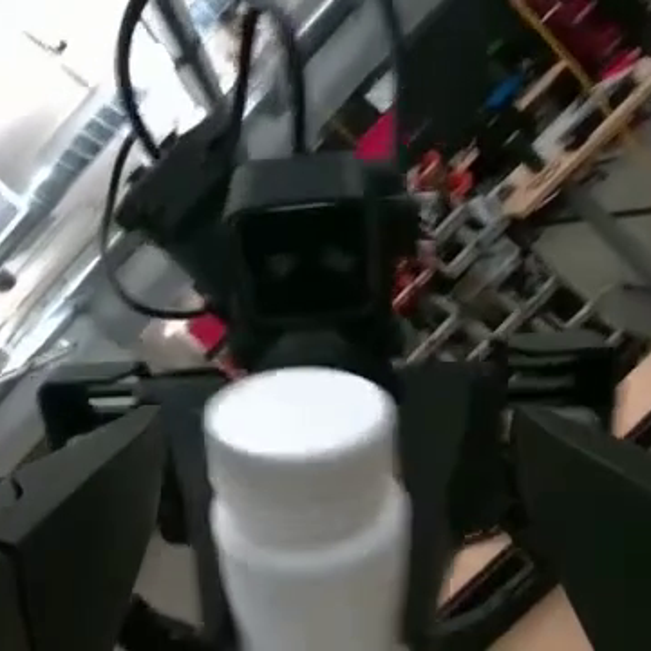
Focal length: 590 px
### fingertips to the bottle, full move in tool frame pls
For the jaws to reach the bottle, they need to travel 0.2 inches left, 0.4 inches down and 0.4 inches back.

